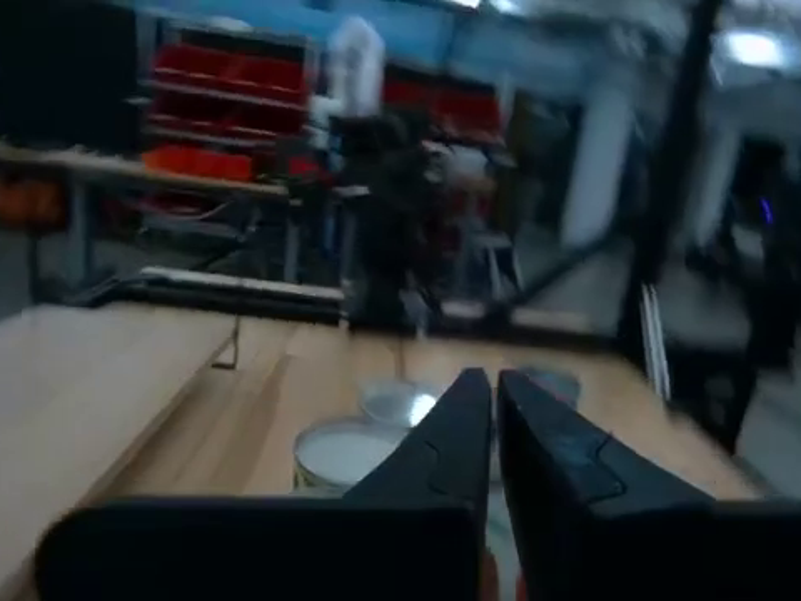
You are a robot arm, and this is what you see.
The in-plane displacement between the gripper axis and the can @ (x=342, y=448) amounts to 7.1 cm to the left and 11.9 cm down.
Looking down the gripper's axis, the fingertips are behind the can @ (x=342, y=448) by 15.5 cm.
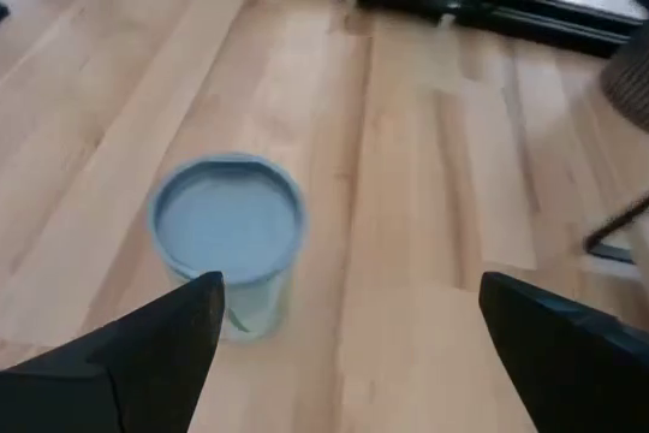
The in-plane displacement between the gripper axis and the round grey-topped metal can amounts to 5.2 cm to the left and 0.0 cm up.
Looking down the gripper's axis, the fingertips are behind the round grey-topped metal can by 6.3 cm.
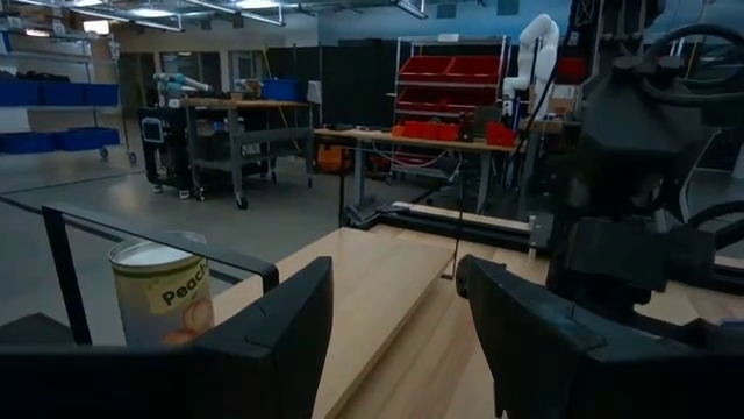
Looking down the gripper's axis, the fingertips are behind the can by 13.3 cm.
